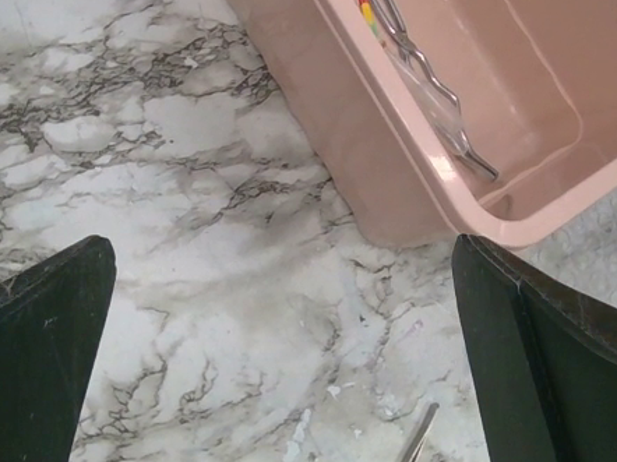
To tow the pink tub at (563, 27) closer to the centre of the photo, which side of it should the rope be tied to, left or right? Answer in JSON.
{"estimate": "left"}
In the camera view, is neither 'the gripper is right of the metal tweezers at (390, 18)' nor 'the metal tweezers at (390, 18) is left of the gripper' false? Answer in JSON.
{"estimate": "no"}
